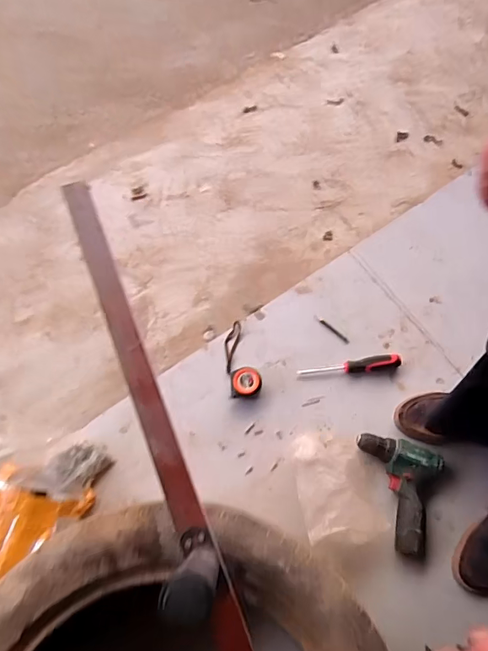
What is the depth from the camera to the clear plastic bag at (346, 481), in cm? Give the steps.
Edge pixels: (341, 436), (341, 543)
Physical span across the line of sight ≈ 19.5 cm
Span in pixels = 543 − 436 = 107 px
Focal length ≈ 440 px
Depth = focal length × physical span ÷ span in pixels = 440 × 19.5 ÷ 107 = 80.2 cm
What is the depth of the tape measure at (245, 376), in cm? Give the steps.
Edge pixels: (234, 321), (249, 398)
Physical span across the line of sight ≈ 15.9 cm
Span in pixels = √((249 − 234)² + (398 − 321)²) = 78 px
Depth = focal length × physical span ÷ span in pixels = 440 × 15.9 ÷ 78 = 89.7 cm
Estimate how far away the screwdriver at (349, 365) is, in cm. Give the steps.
Edge pixels: (296, 374), (401, 360)
Physical span across the line of sight ≈ 21.7 cm
Span in pixels = √((401 − 296)² + (374 − 360)²) = 106 px
Depth = focal length × physical span ÷ span in pixels = 440 × 21.7 ÷ 106 = 90.1 cm
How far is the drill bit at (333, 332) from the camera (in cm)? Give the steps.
Edge pixels: (318, 318), (349, 343)
Physical span across the line of sight ≈ 8.5 cm
Span in pixels = √((349 − 318)² + (343 − 318)²) = 40 px
Depth = focal length × physical span ÷ span in pixels = 440 × 8.5 ÷ 40 = 93.5 cm
